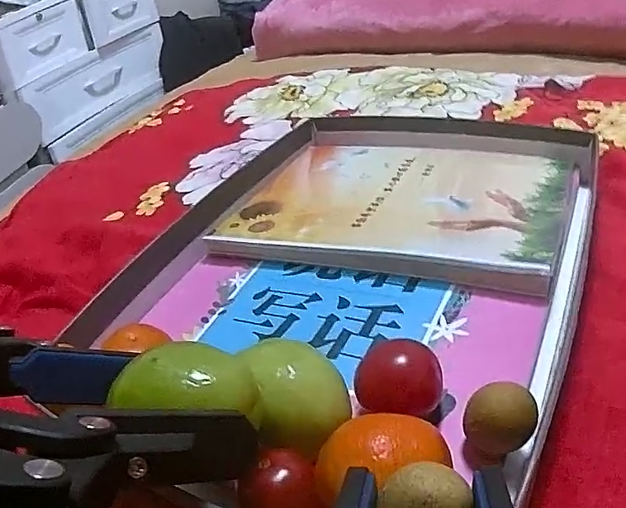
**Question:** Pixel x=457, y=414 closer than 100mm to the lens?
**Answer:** no

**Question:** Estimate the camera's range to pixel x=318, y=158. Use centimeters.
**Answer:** 38.4cm

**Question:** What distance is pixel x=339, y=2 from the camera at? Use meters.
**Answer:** 0.780m

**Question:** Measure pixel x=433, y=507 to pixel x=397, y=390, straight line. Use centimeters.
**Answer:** 6.8cm

